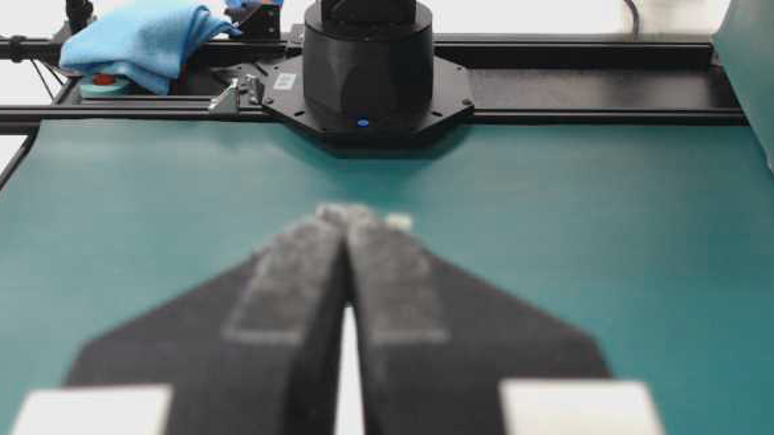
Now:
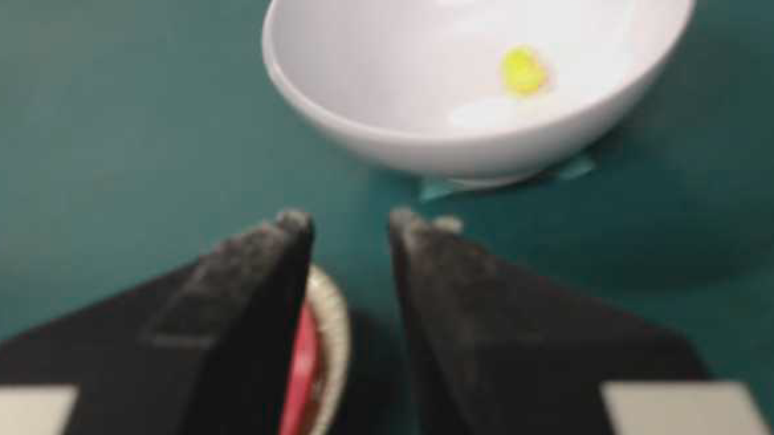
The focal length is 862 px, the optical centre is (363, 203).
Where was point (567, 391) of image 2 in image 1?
on the gripper
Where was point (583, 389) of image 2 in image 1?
on the gripper
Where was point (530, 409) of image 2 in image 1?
on the gripper
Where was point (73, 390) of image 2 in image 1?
on the gripper
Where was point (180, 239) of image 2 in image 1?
out of view
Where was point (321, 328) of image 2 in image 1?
out of view
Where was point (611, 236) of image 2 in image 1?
out of view
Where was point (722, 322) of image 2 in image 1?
out of view
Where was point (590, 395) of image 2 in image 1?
on the gripper
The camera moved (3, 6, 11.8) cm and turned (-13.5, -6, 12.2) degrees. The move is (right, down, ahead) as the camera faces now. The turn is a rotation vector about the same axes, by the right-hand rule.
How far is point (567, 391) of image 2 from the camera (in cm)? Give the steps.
Match in image 1: it moves with the camera, so can't triangulate
Estimated depth ≈ 8.2 cm
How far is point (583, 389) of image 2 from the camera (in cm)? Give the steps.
Match in image 1: it moves with the camera, so can't triangulate
Estimated depth ≈ 8.2 cm
